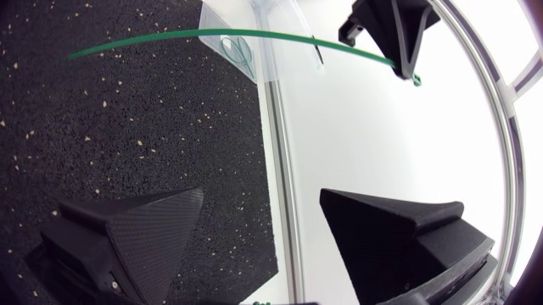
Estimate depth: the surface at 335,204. 8.2cm
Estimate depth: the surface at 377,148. 45.0cm
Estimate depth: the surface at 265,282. 32.3cm
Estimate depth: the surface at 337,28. 56.2cm
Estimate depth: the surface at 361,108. 48.9cm
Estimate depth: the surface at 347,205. 7.3cm
